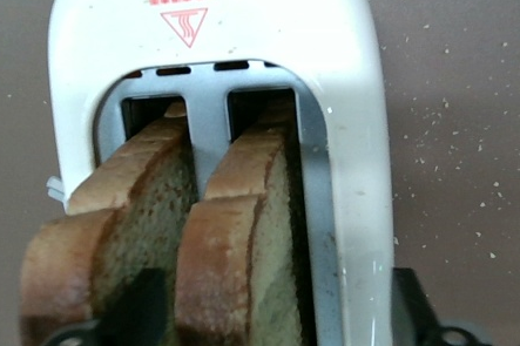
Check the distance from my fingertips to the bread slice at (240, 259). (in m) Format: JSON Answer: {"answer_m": 0.051}
